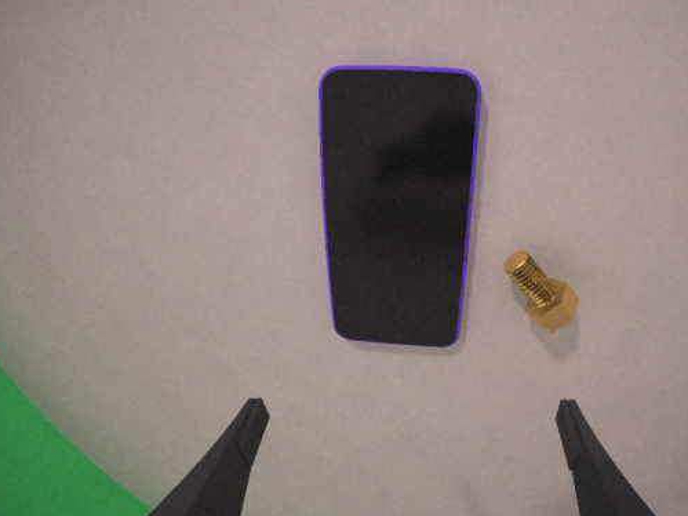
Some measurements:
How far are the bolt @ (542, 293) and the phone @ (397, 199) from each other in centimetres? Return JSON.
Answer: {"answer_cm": 9.0}
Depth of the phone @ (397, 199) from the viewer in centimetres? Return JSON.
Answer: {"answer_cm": 19.6}
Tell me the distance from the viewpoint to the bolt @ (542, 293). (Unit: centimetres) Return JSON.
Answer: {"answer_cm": 18.9}
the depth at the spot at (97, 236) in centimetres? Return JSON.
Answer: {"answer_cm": 27.7}
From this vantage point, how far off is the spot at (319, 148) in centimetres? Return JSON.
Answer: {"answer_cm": 20.2}
